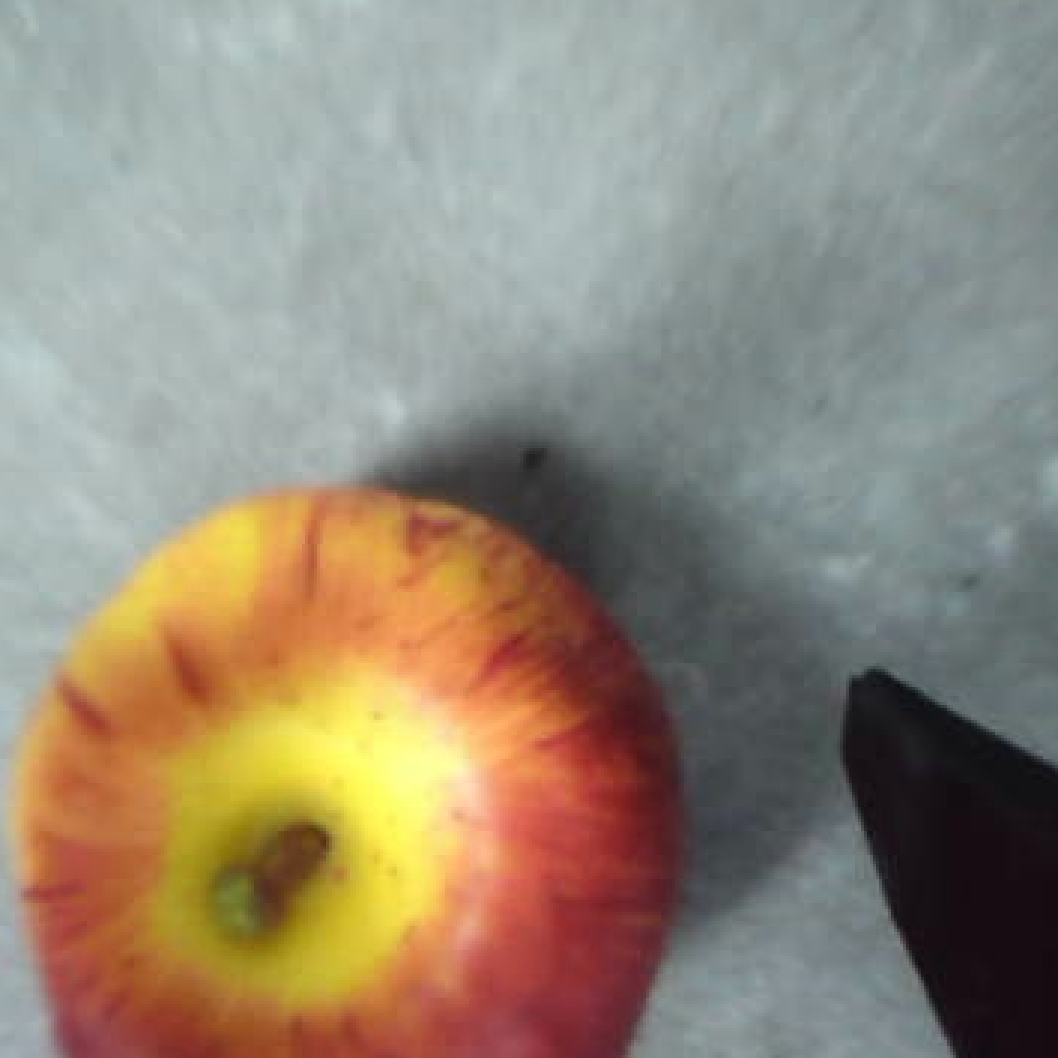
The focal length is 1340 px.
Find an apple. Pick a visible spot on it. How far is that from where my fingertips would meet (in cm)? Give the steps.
Where the fingertips would meet: at (360, 719), depth ≈ 12.3 cm
Apple: at (348, 832), depth ≈ 12.0 cm
Ahead = object depth - fingertip depth = 12.0 - 12.3 = -0.3 cm
Right of the fingertips ≈ -0.1 cm
Down from the fingertips ≈ 0.9 cm
Distance = √(ahead² + right² + down²) = √((-0.3)² + (-0.1)² + 0.9²) = 1.0 cm
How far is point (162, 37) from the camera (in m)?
0.197
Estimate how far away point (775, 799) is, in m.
0.170
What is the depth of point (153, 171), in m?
0.194
